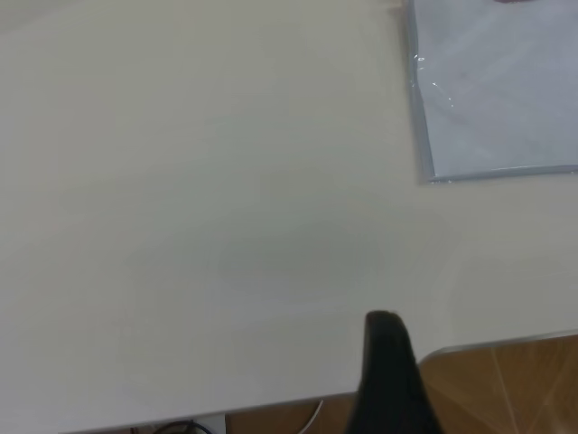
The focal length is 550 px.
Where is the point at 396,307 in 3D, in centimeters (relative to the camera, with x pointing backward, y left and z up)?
(-46.9, -8.6, -7.1)

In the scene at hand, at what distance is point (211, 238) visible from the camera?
504mm

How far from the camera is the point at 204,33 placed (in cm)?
61.5

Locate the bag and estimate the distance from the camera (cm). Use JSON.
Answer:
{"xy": [497, 90], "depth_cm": 56.1}

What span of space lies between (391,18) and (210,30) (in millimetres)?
199

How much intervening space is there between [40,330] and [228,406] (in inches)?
6.88

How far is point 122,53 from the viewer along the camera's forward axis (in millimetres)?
605

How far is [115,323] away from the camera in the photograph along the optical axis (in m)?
0.473

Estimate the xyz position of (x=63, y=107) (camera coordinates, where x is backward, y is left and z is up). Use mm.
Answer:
(-576, 239, 120)

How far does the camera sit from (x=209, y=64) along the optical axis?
59.5 centimetres

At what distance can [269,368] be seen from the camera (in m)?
0.451

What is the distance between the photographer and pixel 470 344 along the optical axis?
456 millimetres

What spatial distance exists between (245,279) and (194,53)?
0.883 ft

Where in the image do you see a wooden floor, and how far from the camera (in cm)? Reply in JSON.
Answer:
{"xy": [506, 390], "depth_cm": 121.3}

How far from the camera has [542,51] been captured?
579 mm

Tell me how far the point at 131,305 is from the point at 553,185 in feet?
1.294
